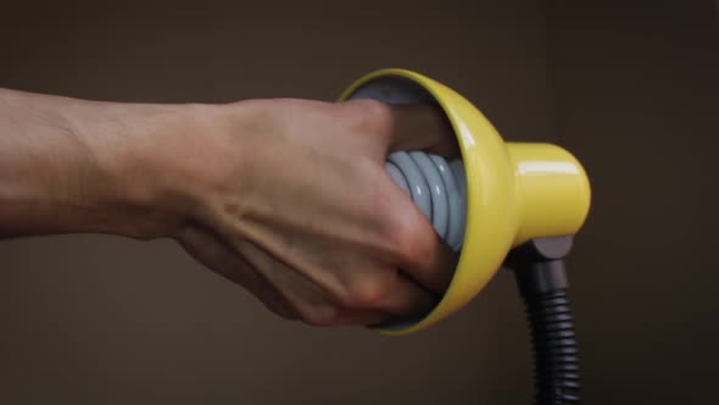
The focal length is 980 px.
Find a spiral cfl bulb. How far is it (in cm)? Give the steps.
Location: (434, 190)
Edges: (405, 151), (463, 238)
Apparent span = √((463 − 405)² + (238 − 151)²) = 105 px
Real span ≈ 5.0 cm
Depth = focal length × real span / apparent span = 980 × 5.0 / 105 = 46.7 cm
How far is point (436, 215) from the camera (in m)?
0.465
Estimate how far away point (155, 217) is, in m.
0.455
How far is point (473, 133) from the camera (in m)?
0.453
